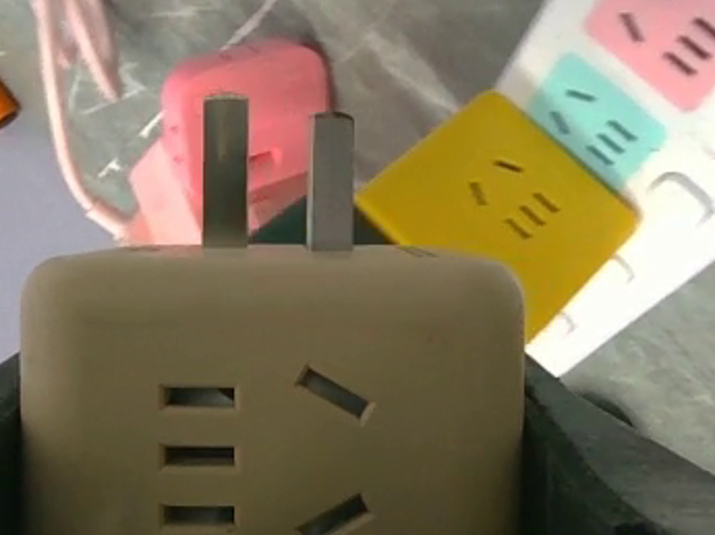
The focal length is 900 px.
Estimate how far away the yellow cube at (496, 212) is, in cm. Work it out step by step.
Actual size ~ 5.8 cm
Edge pixels: (418, 144), (581, 285)
Size in pixels = sqrt((581 - 418)**2 + (285 - 144)**2) = 216 px
Distance = focal length * actual size / size in pixels = 900 * 5.8 / 216 = 24.2 cm
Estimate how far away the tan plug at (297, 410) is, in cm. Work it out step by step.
Actual size ~ 5.5 cm
Edge pixels: (21, 410), (521, 410)
Size in pixels = 521 - 21 = 500 px
Distance = focal length * actual size / size in pixels = 900 * 5.5 / 500 = 9.9 cm
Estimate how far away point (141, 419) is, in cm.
9.5
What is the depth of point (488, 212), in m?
0.240
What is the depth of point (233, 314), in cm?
9.5
